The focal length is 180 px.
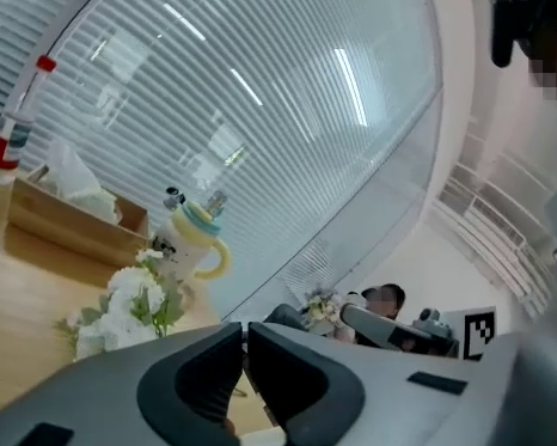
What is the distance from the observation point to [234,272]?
0.74 metres

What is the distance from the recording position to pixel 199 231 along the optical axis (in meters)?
0.32

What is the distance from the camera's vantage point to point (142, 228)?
292mm

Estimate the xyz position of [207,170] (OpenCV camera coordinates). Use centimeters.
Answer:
(-18.2, -14.1, 44.1)

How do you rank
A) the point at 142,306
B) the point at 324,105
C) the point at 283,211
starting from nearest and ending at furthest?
the point at 142,306, the point at 324,105, the point at 283,211

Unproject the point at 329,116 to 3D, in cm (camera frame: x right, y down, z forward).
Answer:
(17.6, -35.2, 56.2)

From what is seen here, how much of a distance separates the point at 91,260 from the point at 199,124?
0.36m

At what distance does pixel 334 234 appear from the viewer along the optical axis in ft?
3.36

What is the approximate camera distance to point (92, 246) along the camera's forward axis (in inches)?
7.60

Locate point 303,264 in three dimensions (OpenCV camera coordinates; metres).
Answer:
(0.146, 0.242, 1.039)

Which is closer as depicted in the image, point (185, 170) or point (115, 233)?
point (115, 233)

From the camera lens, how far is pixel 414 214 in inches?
79.17

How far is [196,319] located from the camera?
31.3 centimetres

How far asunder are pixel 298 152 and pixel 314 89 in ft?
0.66

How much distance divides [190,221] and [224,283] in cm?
52.0

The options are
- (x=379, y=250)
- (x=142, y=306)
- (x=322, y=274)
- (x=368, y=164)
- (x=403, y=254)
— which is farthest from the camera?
(x=403, y=254)

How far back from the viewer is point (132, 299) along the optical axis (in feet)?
0.42

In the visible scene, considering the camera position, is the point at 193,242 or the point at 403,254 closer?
the point at 193,242

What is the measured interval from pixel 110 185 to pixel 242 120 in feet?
1.17

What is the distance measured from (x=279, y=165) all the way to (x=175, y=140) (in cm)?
31.5

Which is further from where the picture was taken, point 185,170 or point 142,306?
point 185,170

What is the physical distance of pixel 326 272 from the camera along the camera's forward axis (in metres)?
1.33

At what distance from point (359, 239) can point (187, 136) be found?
4.194 feet
